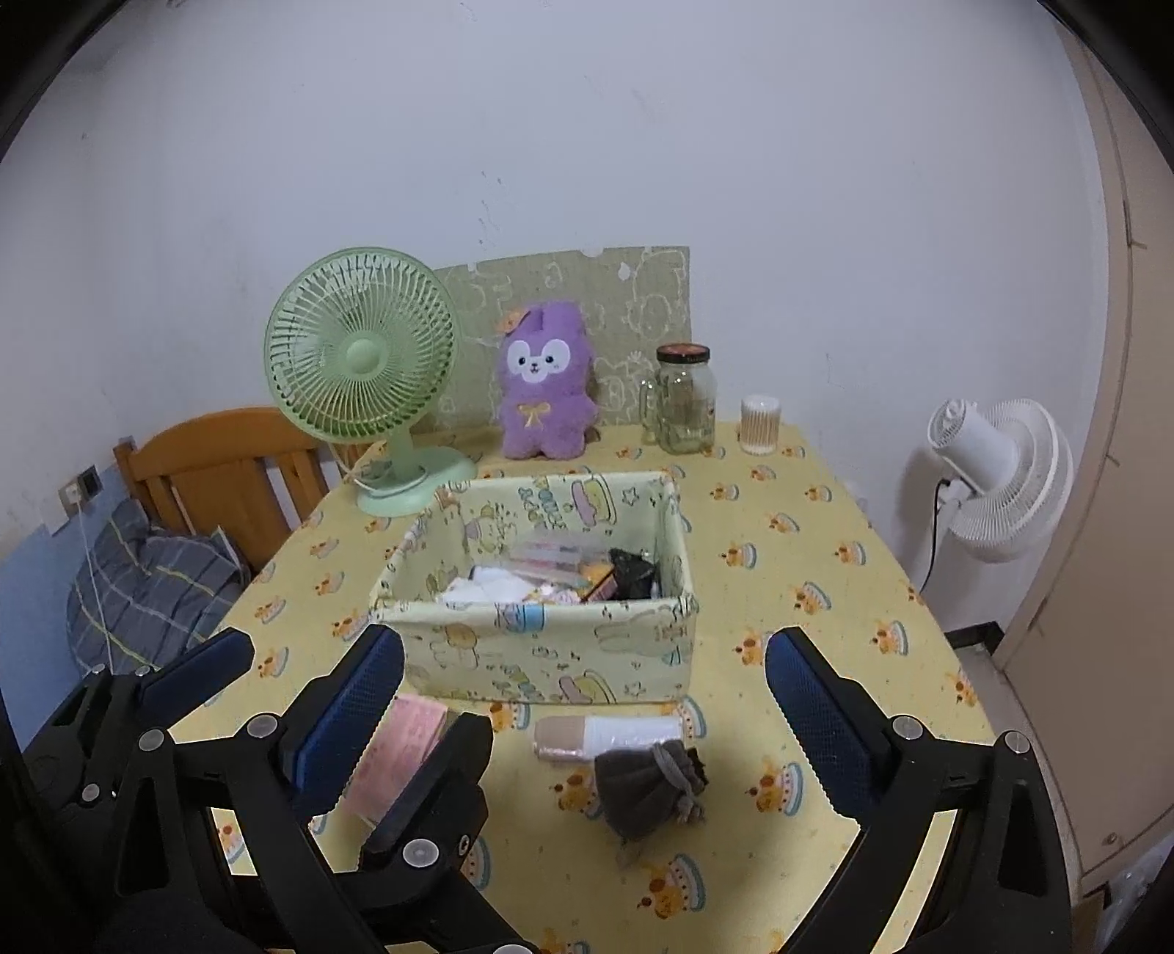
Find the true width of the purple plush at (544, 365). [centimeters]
12.3 centimeters
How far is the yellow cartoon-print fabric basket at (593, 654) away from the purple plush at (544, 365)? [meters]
0.434 meters
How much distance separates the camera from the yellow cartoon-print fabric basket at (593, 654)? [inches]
10.0 inches
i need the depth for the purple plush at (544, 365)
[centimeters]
58.7 centimeters
